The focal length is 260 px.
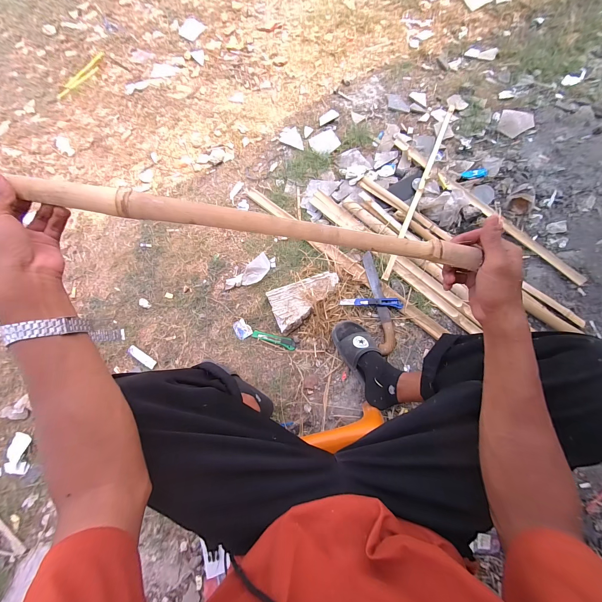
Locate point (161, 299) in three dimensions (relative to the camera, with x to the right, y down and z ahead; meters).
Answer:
(-0.486, -0.005, 0.899)

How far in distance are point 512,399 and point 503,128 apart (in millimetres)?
1143

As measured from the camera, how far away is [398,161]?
98.4 cm

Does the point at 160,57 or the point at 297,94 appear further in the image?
the point at 160,57

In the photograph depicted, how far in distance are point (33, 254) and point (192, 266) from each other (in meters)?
0.66

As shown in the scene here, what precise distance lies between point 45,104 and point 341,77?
4.380 ft

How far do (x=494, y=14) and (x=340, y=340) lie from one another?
1.68 meters

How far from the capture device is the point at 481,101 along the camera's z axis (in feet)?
3.32

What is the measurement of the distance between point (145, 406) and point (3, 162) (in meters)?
1.49

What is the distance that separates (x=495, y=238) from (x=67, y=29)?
84.37 inches

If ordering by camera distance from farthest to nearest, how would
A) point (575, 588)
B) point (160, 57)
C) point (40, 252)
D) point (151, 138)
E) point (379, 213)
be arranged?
point (160, 57)
point (151, 138)
point (379, 213)
point (40, 252)
point (575, 588)

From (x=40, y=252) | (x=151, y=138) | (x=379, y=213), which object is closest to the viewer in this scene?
(x=40, y=252)

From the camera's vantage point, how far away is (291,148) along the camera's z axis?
102.9 cm

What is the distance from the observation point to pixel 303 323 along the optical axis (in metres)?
0.80

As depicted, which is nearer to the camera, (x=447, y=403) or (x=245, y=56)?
(x=447, y=403)

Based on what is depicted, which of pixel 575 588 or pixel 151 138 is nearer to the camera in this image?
pixel 575 588

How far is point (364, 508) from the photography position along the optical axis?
33.4 centimetres

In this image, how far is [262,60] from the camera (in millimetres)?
1200

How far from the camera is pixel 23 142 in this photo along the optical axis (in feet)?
3.71

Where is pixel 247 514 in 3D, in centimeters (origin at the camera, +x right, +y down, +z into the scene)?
(-8.3, 32.8, 39.7)

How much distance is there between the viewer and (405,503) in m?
0.38

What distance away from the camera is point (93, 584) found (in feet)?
0.62

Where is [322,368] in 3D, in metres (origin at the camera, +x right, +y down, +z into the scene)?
(0.065, 0.201, 0.770)
